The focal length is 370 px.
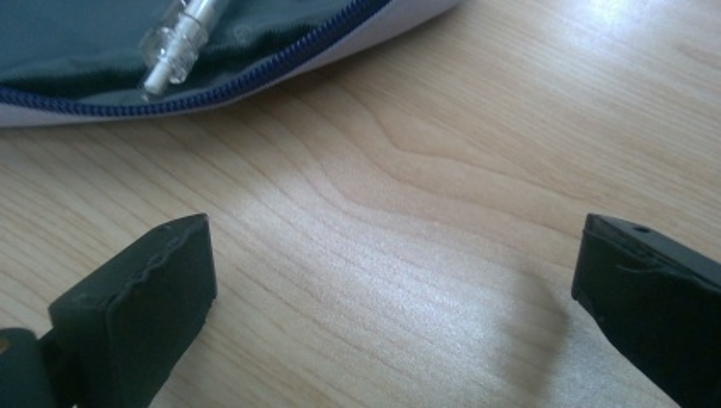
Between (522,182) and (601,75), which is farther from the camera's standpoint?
(601,75)

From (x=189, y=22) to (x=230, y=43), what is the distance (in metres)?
0.013

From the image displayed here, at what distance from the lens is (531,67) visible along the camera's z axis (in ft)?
0.461

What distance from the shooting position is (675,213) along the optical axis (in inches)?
4.52

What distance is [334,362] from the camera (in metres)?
0.092

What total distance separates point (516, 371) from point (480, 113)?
83 millimetres

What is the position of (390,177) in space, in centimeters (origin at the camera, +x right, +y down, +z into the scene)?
(1.0, -0.8, 11.6)

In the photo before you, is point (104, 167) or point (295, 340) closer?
point (295, 340)

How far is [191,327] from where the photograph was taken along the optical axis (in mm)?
74

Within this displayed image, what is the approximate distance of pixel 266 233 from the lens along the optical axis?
0.106m

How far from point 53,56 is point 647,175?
0.653 feet

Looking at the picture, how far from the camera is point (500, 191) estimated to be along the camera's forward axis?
116 mm

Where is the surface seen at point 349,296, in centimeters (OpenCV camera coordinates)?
(-0.3, 2.5, 9.9)

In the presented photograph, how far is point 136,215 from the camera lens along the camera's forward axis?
0.107 metres

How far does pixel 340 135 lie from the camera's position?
0.403ft

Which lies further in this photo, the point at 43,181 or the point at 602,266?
the point at 43,181

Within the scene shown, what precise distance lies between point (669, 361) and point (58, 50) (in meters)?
0.183
